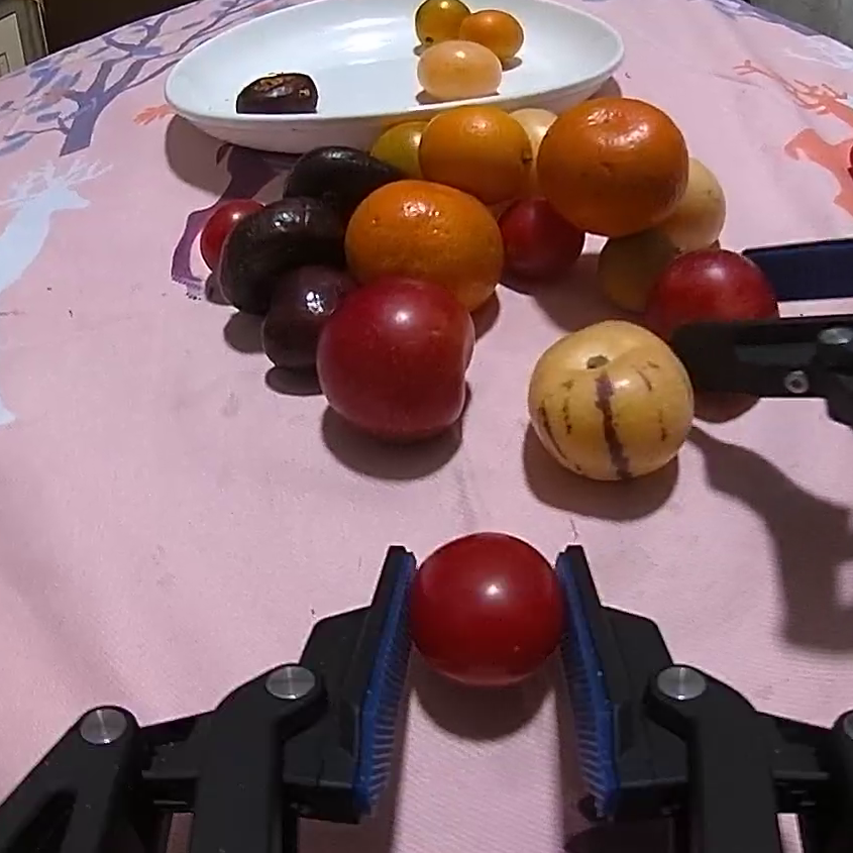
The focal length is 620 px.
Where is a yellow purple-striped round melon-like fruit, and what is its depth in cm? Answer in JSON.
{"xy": [611, 401], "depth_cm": 13.3}
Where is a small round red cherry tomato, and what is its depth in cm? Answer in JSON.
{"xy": [488, 610], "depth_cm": 9.8}
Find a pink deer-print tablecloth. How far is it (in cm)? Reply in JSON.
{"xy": [89, 456], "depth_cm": 15.4}
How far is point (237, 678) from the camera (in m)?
0.12
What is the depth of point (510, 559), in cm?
10.5
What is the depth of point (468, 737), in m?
0.11
